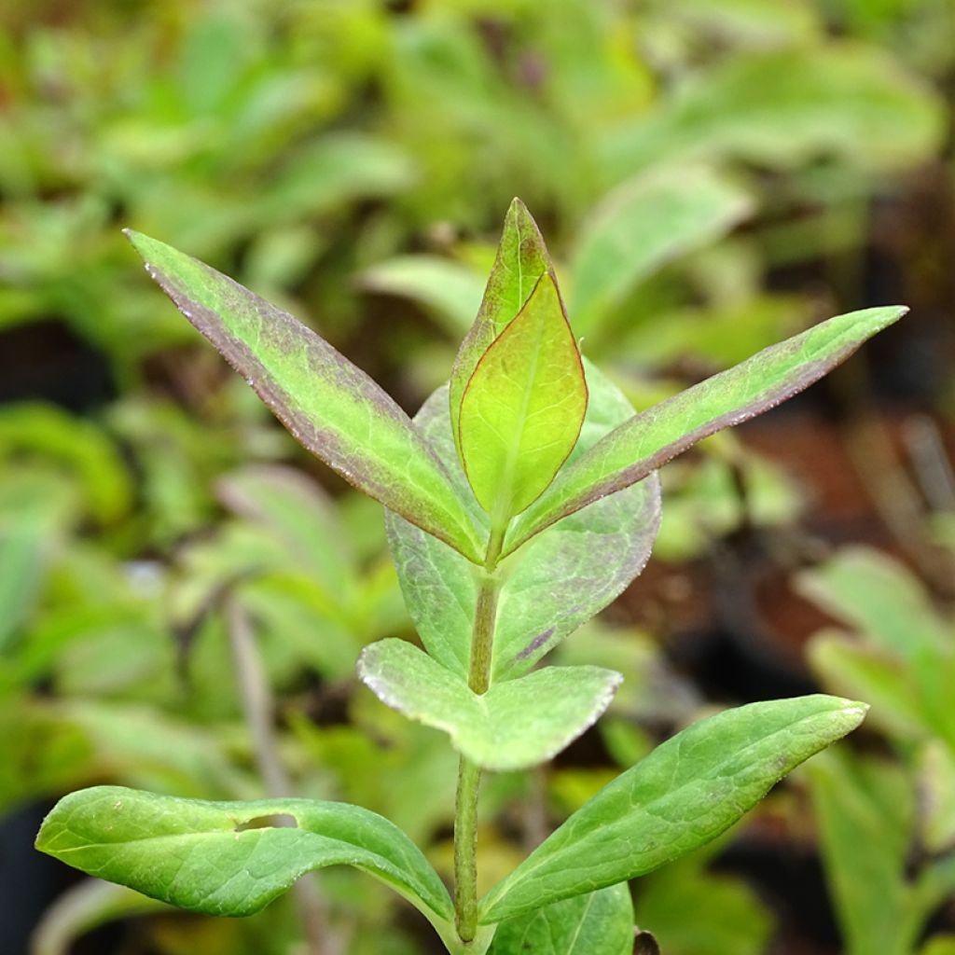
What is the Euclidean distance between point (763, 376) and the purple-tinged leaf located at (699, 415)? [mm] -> 10 mm
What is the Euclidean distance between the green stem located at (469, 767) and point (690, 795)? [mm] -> 30 mm
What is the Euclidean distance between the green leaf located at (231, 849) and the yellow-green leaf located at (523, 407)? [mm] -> 70 mm
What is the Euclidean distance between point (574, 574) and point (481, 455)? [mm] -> 25 mm
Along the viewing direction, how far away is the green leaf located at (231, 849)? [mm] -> 256 mm
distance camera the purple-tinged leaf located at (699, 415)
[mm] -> 251 mm
